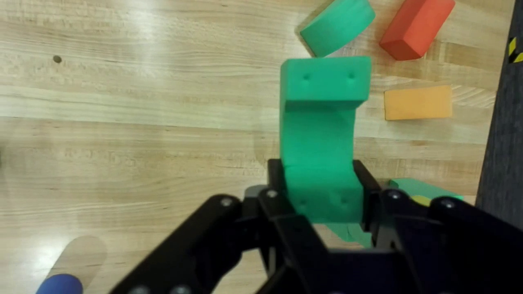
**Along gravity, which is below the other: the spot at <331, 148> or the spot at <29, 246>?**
It's the spot at <29, 246>.

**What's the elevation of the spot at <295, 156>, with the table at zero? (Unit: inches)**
Its height is 6.9 inches.

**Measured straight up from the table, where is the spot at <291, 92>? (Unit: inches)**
It's 7.3 inches up.

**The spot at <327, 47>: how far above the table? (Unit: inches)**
It's 0.9 inches up.

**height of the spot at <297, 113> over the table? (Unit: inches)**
It's 6.9 inches up.

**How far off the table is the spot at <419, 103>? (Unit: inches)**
Its height is 1.2 inches.

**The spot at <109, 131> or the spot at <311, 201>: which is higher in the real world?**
It's the spot at <311, 201>.

